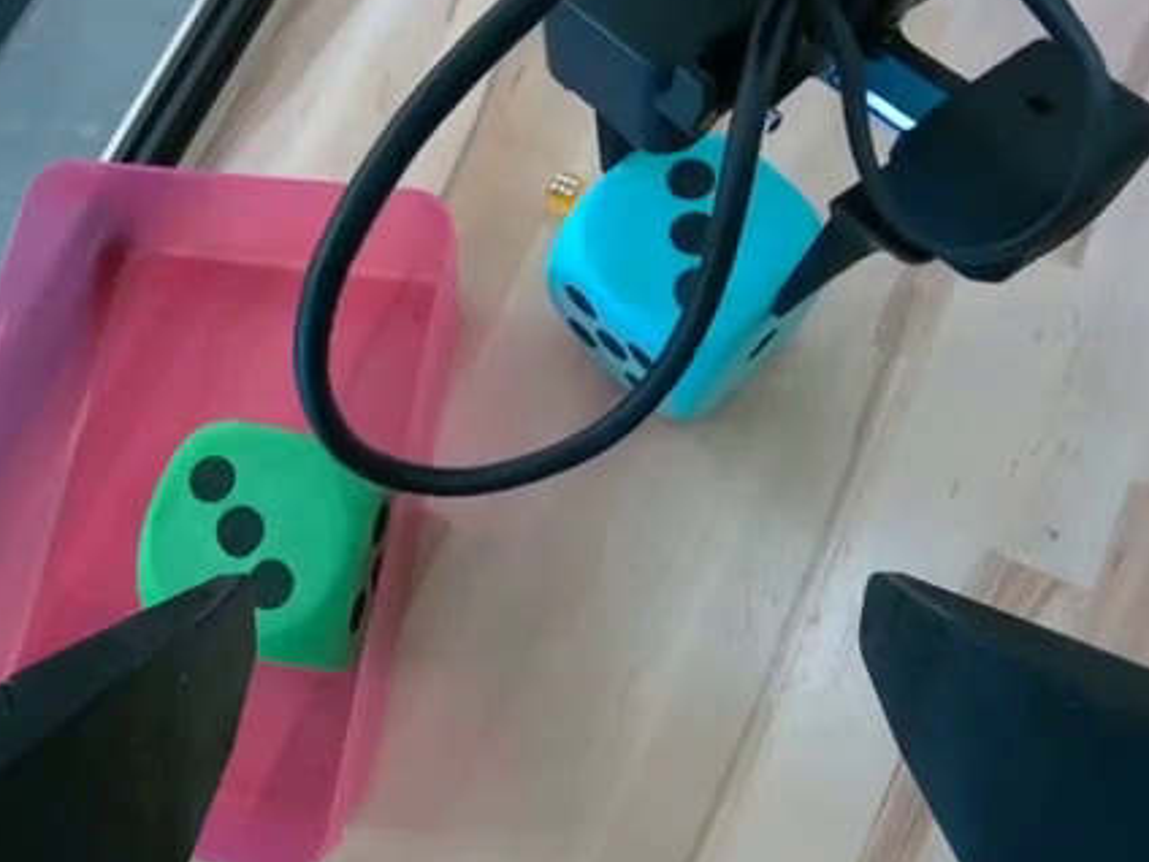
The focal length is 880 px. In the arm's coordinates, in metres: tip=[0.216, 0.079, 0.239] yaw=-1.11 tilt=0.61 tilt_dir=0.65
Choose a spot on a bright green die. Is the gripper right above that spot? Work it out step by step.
Bright green die: pixel (261, 543)
Spot straight below the gripper: (598, 655)
Gap right in the image ≈ -0.111 m
Gap up in the image ≈ 0.036 m
Image right, in the arm's axes = (cos(yaw), sin(yaw)) = (cos(-1.11), sin(-1.11)) = (0.445, -0.896)
Image up, in the arm's axes = (-sin(yaw), cos(yaw)) = (0.896, 0.445)
Move = gap right × image right + gap up × image up = -0.111 × (0.445, -0.896) + 0.036 × (0.896, 0.445) = (-0.017, 0.115) m
New position = tip + move = (0.216, 0.079) + (-0.017, 0.115) = (0.199, 0.194) m
Length of the move = √((-0.017)² + 0.115²) = 0.116 m
Lined up (within 0.02 m)? 0.116 ≥ 0.02, so no
